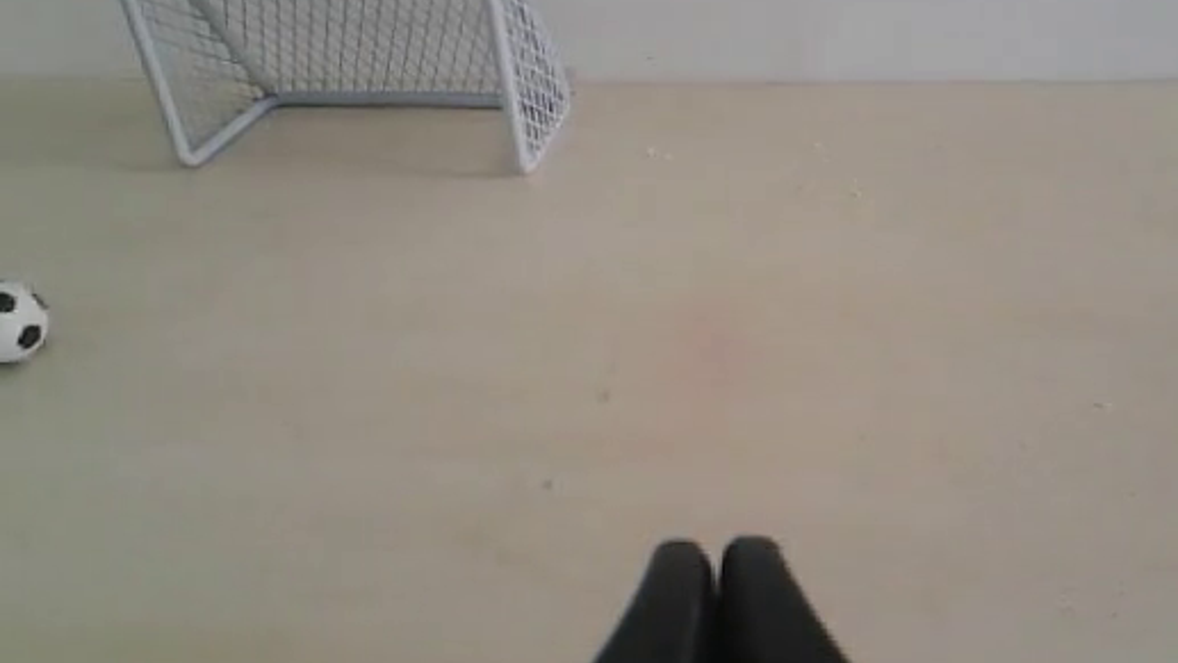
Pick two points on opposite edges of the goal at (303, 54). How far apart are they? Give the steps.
True span ≈ 21.4 cm
Edge pixels: (139, 58), (554, 49)
Span in pixels = sqrt((554 - 139)^2 + (58 - 49)^2) = 415 px
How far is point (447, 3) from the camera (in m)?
0.63
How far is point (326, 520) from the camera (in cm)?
38.8
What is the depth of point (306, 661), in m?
0.34
